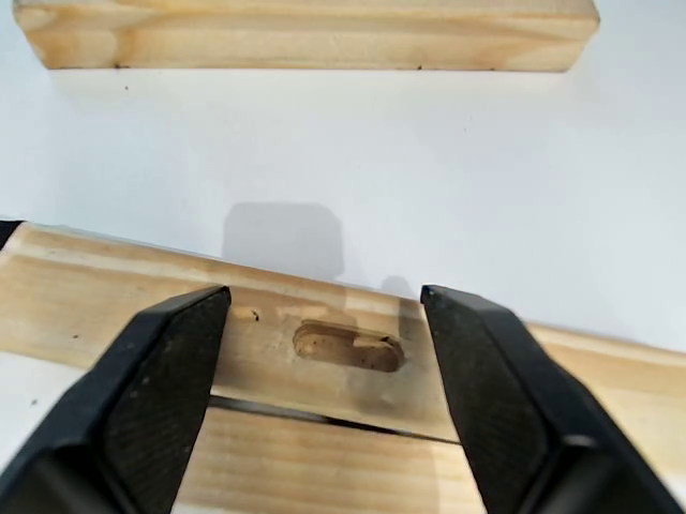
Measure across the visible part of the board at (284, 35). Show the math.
Physical span ≈ 25.7 cm
Edges: (26, 35), (591, 35)
Span in the image = 591 - 26 = 565 px
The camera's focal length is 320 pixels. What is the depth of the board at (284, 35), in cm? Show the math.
Distance = focal length * physical span / span in the image = 320 * 25.7 / 565 = 14.6 cm
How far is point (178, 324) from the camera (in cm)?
7.3
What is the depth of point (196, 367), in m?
0.079
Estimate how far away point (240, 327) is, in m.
0.102
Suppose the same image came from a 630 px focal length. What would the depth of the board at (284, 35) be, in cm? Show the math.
Distance = focal length * physical span / span in the image = 630 * 25.7 / 565 = 28.7 cm
